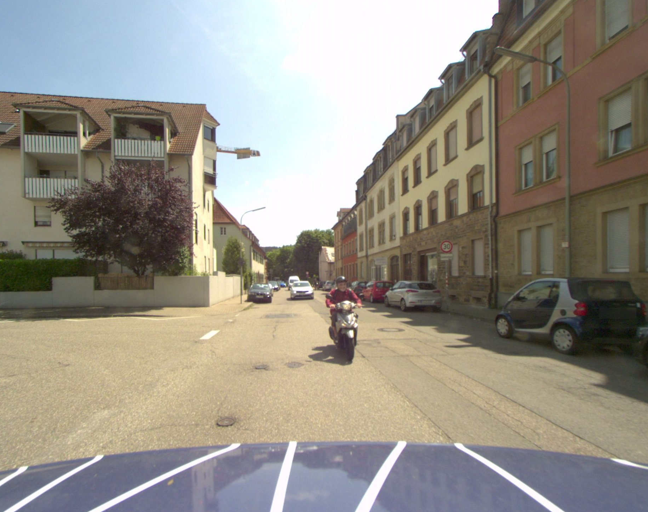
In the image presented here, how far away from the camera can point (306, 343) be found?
26.5ft

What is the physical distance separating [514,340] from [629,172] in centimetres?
576

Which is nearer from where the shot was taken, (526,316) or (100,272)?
(526,316)

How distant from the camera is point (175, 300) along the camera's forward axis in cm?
1652

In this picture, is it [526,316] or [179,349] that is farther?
[526,316]

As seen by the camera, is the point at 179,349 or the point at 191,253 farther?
the point at 191,253

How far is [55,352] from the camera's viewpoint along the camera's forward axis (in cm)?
678

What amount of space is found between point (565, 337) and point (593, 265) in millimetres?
5781

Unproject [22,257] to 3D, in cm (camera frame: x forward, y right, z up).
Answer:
(1798, -1839, -10)

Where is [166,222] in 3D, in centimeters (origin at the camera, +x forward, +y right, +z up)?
(1530, -780, 165)

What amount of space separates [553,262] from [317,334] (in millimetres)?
9285

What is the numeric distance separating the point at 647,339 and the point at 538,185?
957 centimetres

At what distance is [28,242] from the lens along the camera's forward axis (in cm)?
1813

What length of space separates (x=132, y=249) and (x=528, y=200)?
17.4 m

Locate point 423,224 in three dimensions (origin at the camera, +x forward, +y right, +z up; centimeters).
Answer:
(2309, 665, 204)

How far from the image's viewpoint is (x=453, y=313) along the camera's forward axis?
14850 mm

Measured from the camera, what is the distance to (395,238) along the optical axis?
2851cm

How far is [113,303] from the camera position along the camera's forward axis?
1627 centimetres

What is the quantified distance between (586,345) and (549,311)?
941 millimetres

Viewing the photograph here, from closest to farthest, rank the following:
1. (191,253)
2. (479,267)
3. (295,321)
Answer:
(295,321), (479,267), (191,253)

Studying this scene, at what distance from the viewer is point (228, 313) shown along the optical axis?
1570 cm

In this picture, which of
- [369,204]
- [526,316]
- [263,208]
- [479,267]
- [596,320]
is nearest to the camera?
[596,320]

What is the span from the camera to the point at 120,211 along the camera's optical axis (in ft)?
49.3
